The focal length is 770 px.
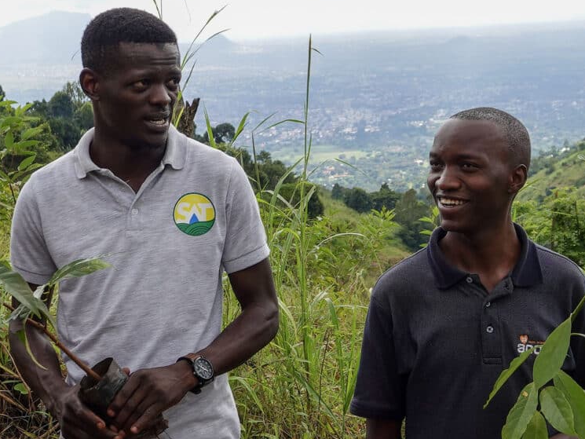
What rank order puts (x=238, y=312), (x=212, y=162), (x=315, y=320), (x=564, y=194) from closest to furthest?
(x=212, y=162) < (x=238, y=312) < (x=315, y=320) < (x=564, y=194)

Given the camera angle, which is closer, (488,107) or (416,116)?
(488,107)

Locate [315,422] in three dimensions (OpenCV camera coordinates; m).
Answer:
(0.07, 0.66, 2.52)

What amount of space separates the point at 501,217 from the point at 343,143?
32.4 metres

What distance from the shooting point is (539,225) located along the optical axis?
4439 mm

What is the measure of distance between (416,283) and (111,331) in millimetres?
690

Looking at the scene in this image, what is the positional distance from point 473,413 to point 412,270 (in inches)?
11.9

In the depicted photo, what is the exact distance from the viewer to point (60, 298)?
179cm

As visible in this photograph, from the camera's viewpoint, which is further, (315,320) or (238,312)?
(315,320)

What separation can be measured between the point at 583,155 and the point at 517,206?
2.98 meters

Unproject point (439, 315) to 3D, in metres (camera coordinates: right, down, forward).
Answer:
(0.29, 0.19, 1.53)

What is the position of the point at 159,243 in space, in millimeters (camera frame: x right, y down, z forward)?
(-299, 53, 1739)

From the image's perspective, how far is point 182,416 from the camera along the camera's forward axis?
1733 millimetres

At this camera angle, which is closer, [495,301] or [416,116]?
[495,301]

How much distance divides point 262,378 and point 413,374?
1120mm

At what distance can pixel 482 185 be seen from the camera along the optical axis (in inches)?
59.7

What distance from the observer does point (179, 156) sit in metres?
1.83

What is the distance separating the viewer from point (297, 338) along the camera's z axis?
2660 millimetres

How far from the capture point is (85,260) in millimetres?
1049

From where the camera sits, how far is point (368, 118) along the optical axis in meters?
39.8

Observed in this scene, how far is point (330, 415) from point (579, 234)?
8.79 ft

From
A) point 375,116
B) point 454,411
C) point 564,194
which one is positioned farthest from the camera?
point 375,116

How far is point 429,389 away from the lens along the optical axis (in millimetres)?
1534
